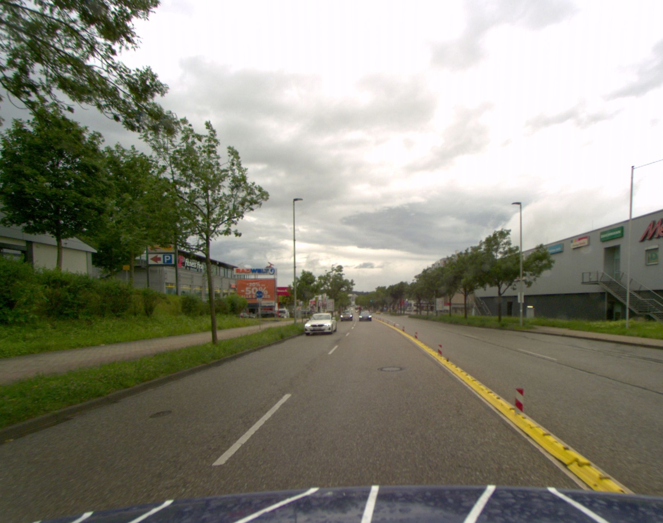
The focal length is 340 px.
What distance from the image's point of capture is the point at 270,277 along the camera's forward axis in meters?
48.2

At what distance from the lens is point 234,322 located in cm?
3026

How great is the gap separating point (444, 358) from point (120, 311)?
1941cm

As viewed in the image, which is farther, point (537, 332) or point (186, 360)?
point (537, 332)

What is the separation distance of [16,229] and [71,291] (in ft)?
42.1

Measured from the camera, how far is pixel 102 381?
7.54m

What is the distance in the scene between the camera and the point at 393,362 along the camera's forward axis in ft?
33.1

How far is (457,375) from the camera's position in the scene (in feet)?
24.4

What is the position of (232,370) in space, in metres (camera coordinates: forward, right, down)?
(10.44, -2.90, 3.31)

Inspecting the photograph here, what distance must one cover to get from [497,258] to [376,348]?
2178 cm

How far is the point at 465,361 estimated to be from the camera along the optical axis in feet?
32.7

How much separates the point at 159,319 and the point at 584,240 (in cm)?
4318

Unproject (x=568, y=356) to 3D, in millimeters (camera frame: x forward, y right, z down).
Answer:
(10931, 8503, 3355)

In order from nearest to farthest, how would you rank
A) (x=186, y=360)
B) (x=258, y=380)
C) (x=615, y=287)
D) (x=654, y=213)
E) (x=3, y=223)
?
(x=258, y=380), (x=186, y=360), (x=3, y=223), (x=654, y=213), (x=615, y=287)

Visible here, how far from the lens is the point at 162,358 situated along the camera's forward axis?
36.3 feet

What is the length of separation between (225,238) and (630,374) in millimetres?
13313

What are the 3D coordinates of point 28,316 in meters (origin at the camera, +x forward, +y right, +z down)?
(15.71, -12.21, 2.40)

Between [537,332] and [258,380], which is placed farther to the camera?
[537,332]

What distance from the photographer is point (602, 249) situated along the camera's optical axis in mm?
34262

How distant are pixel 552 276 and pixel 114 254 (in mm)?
50726

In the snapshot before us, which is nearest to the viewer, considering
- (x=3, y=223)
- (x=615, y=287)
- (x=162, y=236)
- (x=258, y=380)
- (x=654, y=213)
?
(x=258, y=380)

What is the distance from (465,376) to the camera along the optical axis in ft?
25.3

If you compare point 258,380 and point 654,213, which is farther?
point 654,213
